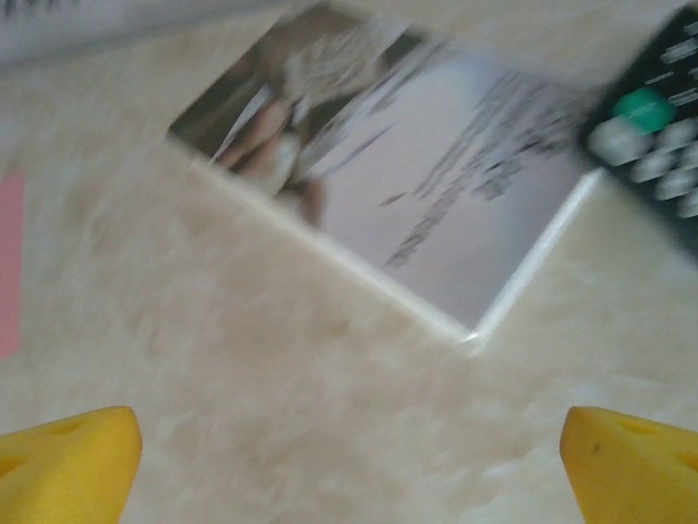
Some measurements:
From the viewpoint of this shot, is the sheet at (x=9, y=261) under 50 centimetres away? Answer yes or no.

yes

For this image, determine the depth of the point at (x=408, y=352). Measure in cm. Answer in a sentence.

From the viewpoint of this photo, the point at (x=408, y=352) is 25.2 centimetres away.

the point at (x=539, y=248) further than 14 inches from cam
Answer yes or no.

no

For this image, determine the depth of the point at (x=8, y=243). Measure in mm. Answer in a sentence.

The point at (x=8, y=243) has a depth from the camera of 376 millimetres.

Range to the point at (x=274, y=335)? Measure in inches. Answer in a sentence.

The camera is separated from the point at (x=274, y=335) by 10.9 inches.

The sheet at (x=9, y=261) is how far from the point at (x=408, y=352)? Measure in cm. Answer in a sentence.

distance from the point at (x=408, y=352) to the sheet at (x=9, y=261) is roughly 35.2 centimetres

